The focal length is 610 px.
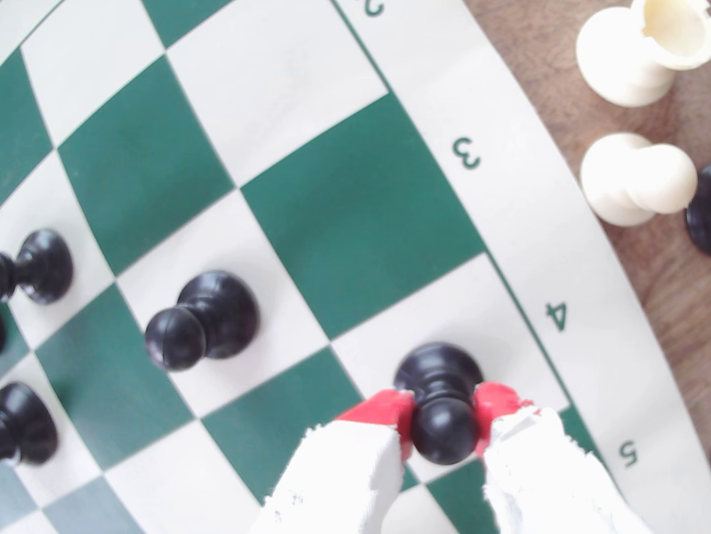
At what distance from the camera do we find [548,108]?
114 millimetres

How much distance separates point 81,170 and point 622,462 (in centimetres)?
14.3

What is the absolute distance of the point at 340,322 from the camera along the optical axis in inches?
4.91

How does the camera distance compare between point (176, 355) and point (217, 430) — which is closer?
point (176, 355)

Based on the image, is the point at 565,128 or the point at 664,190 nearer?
the point at 664,190

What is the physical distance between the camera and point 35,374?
0.138 m

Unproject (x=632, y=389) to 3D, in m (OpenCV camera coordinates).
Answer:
(0.059, 0.026, 0.118)

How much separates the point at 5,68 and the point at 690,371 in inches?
7.54

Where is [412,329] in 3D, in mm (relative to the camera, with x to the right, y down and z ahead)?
(11, 13, 123)

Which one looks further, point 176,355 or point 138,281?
point 138,281

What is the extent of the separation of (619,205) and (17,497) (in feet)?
0.611

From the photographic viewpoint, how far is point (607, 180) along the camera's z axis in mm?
107

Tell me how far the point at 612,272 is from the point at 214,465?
3.89 inches

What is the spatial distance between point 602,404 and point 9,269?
13.3 centimetres

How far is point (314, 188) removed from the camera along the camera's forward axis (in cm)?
12.2

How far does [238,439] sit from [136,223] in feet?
0.177

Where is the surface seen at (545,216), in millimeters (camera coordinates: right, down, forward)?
(37, -10, 116)

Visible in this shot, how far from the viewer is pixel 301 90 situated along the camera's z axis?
12.0cm

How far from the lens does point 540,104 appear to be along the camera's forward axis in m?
0.114

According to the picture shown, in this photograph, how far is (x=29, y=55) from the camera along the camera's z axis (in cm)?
12.8

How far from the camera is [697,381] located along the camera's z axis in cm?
11.7
